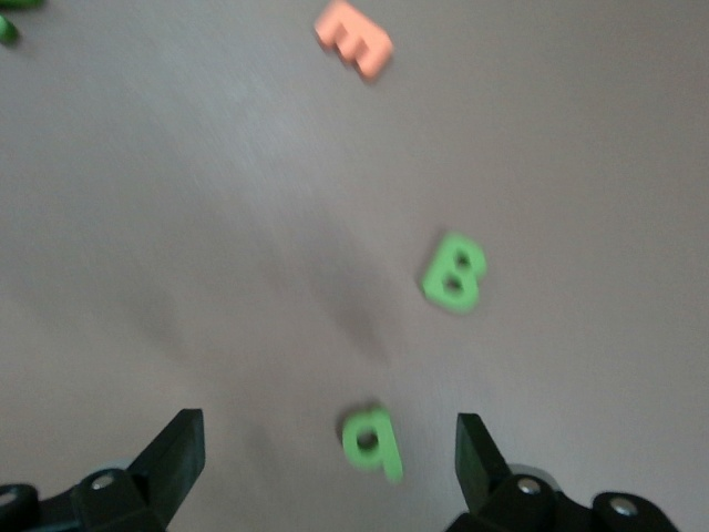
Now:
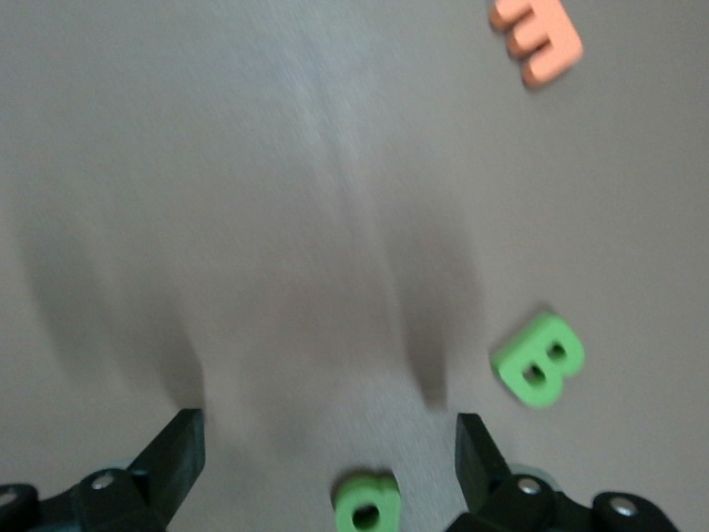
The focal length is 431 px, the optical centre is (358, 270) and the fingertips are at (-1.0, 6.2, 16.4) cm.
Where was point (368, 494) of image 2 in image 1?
[363, 421]
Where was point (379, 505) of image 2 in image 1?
[374, 425]
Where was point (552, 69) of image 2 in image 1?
[374, 63]
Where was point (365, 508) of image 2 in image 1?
[364, 436]
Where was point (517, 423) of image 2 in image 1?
[456, 332]
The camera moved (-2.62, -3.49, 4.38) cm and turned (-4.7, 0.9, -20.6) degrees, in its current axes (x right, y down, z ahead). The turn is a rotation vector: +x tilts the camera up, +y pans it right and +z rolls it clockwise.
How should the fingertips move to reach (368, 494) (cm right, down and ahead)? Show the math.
Same point in image 1: (363, 421)
Lens distortion: small
Corrected for the turn = (363, 421) rotated by (4.7, -0.9, 20.6) degrees = (310, 374)
Disparity in y = 374 - 494 = -120 px
Pixels from centre = 374 - 270 = 104 px
Depth = (focal length · move down - pixels from centre · move ahead) / disparity = (431 · (-3.49) - 104 · 4.38) / (-120) = (-1504.19 - 455.52) / (-120) = -1959.71 / (-120) = 16.3 cm
Right of the camera = (x - centre x) · depth / focal length = (368 - 358) · 16.3 / 431 = 0.4 cm
Down from the camera = (y - centre y) · depth / focal length = (494 - 270) · 16.3 / 431 = 8.5 cm
Offset = (right, down, depth) - fingertips = (0.4, 8.5, 16.3) - (-1.0, 6.2, 16.4) = (1.4, 2.3, -0.1) cm
If I closed now, would that point be between the fingertips? no
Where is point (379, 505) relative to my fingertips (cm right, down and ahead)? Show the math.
Same point in image 1: (374, 425)
Lens distortion: small
Corrected for the turn = (374, 425) rotated by (4.7, -0.9, 20.6) degrees = (319, 382)
Disparity in y = 382 - 505 = -123 px
Pixels from centre = 382 - 270 = 112 px
Depth = (focal length · move down - pixels from centre · move ahead) / disparity = (431 · (-3.49) - 112 · 4.38) / (-123) = (-1504.19 - 490.56) / (-123) = -1994.75 / (-123) = 16.2 cm
Right of the camera = (x - centre x) · depth / focal length = (379 - 358) · 16.2 / 431 = 0.8 cm
Down from the camera = (y - centre y) · depth / focal length = (505 - 270) · 16.2 / 431 = 8.8 cm
Offset = (right, down, depth) - fingertips = (0.8, 8.8, 16.2) - (-1.0, 6.2, 16.4) = (1.8, 2.6, -0.2) cm
If I closed now, would that point be between the fingertips? no
